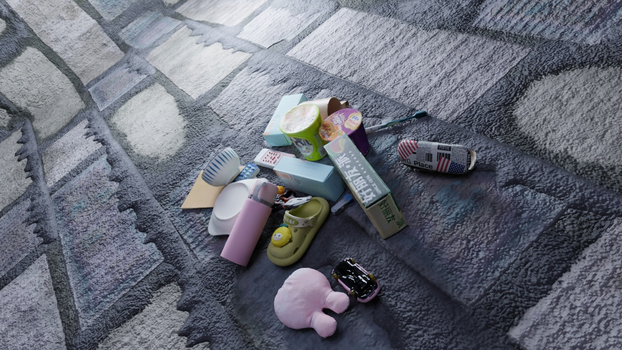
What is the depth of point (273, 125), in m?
1.28
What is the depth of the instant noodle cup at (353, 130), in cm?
109.9
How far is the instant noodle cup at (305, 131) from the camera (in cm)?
115.5
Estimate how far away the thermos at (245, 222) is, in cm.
102.1
